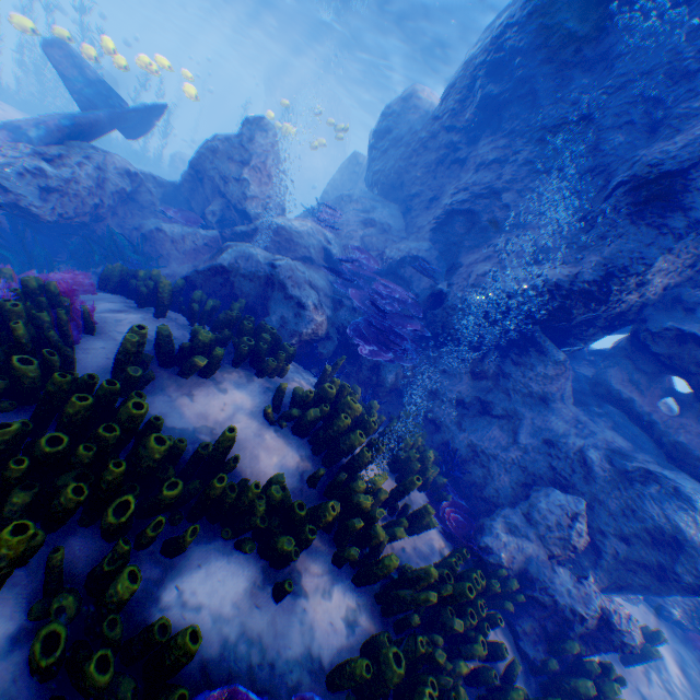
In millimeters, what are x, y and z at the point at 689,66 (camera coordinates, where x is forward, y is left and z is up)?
(5656, -5488, 4587)

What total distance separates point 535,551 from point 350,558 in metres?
3.18

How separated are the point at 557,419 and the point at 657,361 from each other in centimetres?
197

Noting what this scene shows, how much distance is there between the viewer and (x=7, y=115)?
16016 millimetres

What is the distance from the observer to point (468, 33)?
51.4 ft

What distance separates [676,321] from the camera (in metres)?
5.81

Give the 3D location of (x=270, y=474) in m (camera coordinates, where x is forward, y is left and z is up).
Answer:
(3.92, 0.89, -1.39)

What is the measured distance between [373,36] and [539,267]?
2228 cm

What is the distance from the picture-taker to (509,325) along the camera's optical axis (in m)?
6.82

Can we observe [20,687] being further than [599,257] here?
No

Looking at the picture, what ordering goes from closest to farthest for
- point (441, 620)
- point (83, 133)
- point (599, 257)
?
1. point (441, 620)
2. point (599, 257)
3. point (83, 133)

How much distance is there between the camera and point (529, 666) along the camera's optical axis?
446 centimetres

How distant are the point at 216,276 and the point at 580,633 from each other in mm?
7721

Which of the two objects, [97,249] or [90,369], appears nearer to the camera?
[90,369]

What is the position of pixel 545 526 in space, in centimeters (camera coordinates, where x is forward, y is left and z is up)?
(505, -282, -255)

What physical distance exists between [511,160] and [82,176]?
9368 mm

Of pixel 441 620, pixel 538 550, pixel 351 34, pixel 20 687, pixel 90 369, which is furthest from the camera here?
pixel 351 34

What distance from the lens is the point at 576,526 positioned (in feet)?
16.5

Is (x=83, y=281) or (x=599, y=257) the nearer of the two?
(x=599, y=257)

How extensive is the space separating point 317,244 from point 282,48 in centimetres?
3359

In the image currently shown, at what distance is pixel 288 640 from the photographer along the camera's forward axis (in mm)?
2846

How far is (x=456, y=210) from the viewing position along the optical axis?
27.9 feet

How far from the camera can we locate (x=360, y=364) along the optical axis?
24.0ft
